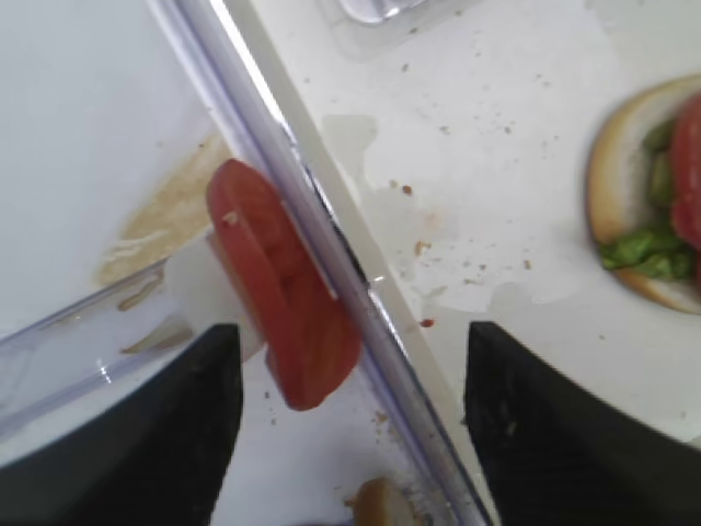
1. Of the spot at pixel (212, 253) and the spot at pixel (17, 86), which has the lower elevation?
the spot at pixel (17, 86)
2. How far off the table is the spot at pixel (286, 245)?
around 4.1 cm
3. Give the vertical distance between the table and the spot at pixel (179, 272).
around 5.7 cm
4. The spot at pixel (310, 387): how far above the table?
around 4.6 cm
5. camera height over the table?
around 20.7 cm
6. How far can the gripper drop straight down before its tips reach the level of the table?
around 9.3 cm
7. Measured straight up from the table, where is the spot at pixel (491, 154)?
around 0.0 cm
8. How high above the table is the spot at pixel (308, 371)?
around 4.8 cm
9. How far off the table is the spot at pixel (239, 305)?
around 4.4 cm
